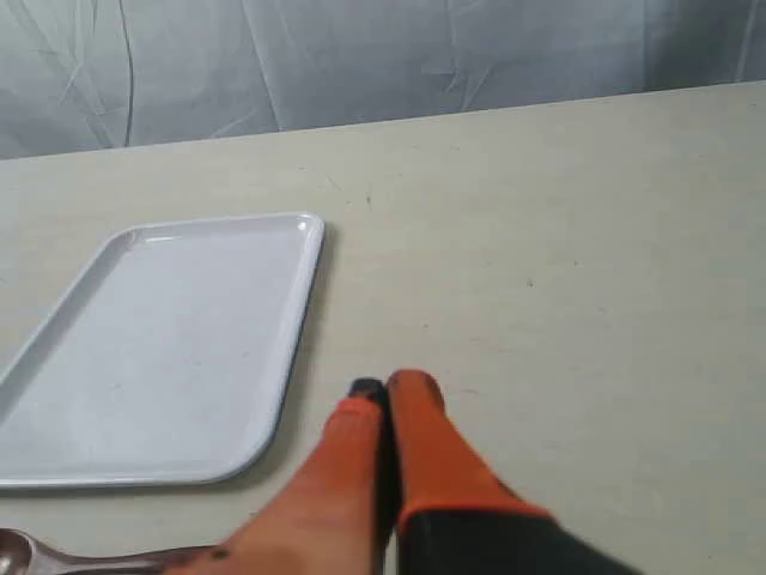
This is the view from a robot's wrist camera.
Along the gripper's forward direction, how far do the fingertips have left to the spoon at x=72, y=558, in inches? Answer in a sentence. Moving straight along its axis, the tool tip reaches the level of the spoon at x=72, y=558 after 4.8 in.
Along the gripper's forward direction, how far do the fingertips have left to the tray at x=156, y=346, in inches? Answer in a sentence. The remaining forward travel before the fingers are even with the tray at x=156, y=346 is 10.3 in.
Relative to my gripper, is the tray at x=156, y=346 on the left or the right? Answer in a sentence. The lateral correction needed for the tray at x=156, y=346 is to the left.
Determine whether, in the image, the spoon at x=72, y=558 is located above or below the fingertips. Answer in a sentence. In the image, the spoon at x=72, y=558 is below the fingertips.
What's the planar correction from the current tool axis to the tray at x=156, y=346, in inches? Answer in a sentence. Aligning the claw with the tray at x=156, y=346 in the gripper's frame takes 6.0 in to the left and 4.8 in down.
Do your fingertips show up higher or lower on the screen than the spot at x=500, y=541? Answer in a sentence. The fingertips are higher in the picture.
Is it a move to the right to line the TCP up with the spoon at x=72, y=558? No
